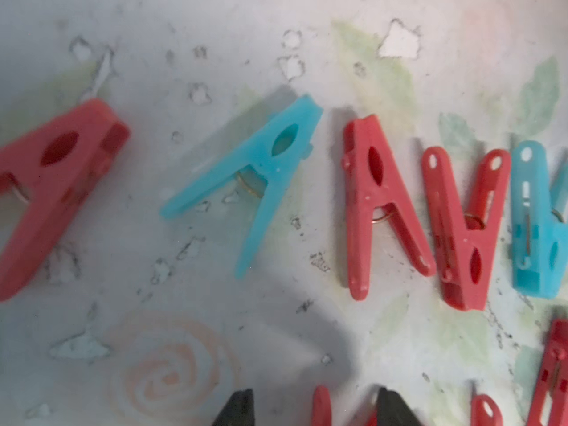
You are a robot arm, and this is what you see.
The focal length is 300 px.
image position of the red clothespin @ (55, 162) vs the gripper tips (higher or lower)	Higher.
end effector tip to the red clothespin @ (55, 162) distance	0.098 m.
